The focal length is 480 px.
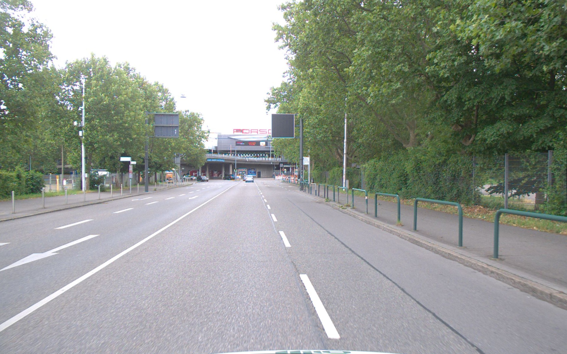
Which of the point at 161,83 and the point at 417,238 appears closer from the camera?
the point at 417,238

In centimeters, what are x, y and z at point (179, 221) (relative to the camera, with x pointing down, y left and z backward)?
(152, 364, -1605)

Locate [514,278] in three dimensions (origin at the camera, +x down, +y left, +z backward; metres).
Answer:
(1.50, -3.43, -7.21)

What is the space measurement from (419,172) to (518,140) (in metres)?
7.65

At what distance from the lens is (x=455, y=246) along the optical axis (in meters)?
10.2

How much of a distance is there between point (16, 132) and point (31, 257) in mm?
20533

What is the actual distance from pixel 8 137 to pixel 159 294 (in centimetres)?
2541

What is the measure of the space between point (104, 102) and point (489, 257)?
3725 centimetres

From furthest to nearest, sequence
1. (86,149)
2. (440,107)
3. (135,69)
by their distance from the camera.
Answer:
(135,69), (86,149), (440,107)

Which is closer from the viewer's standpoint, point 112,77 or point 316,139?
point 112,77

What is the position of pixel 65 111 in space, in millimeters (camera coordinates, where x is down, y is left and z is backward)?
(-5263, 19707, -42256)

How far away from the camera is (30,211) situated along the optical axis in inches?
862

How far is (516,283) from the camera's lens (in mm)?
7049

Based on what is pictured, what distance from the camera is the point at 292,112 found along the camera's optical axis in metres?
53.9

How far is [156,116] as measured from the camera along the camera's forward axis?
48.7 m

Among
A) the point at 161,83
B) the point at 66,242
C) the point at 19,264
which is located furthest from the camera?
the point at 161,83

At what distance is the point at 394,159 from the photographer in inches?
1198

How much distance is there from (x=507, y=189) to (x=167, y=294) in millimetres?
18135

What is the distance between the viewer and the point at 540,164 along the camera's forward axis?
15285 millimetres

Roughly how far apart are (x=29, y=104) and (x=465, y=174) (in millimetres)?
20794

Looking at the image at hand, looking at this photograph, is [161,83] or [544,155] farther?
[161,83]

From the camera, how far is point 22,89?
27.8 m

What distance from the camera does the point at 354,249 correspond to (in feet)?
33.6
